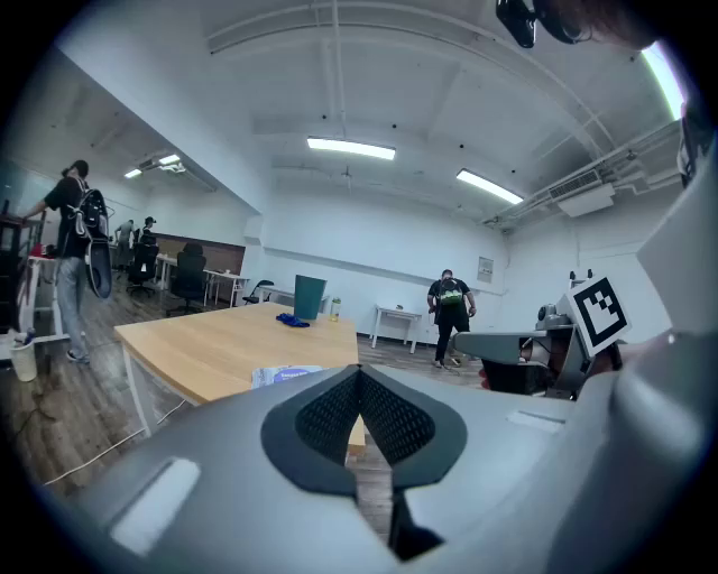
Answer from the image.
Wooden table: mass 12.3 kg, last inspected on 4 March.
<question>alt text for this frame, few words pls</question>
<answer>Fisheye gripper view of a workspace with tables</answer>
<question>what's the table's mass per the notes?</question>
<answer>The wooden table's mass is 12.3 kg.</answer>
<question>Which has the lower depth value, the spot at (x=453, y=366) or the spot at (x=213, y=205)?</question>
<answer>the spot at (x=453, y=366)</answer>
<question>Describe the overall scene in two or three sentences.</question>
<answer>A fisheye camera looks past a gripper's dark textured fingers into a white-walled room with a wood-look floor and strip lights on the ceiling. A light wooden table ahead holds a dark green container, something blue and a printed package. A few people are standing around the room, with desks and black office chairs further back on the left.</answer>
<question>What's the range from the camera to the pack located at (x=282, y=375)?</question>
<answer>37 centimeters</answer>
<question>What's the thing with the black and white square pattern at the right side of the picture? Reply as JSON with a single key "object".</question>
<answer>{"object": "fiducial marker"}</answer>
